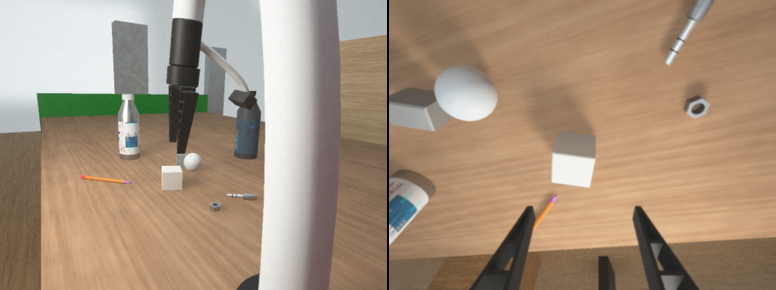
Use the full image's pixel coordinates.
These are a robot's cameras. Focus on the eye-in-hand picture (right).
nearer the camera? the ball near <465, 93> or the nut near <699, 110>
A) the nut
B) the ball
B) the ball
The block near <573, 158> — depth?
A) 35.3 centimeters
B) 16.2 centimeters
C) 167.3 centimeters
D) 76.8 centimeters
B) 16.2 centimeters
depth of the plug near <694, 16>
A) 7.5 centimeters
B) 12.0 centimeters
B) 12.0 centimeters
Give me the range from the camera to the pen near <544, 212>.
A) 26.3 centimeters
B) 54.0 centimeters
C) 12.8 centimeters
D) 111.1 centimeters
A) 26.3 centimeters
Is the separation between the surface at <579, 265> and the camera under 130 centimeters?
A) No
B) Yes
A) No
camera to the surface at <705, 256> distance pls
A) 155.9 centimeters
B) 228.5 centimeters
A) 155.9 centimeters
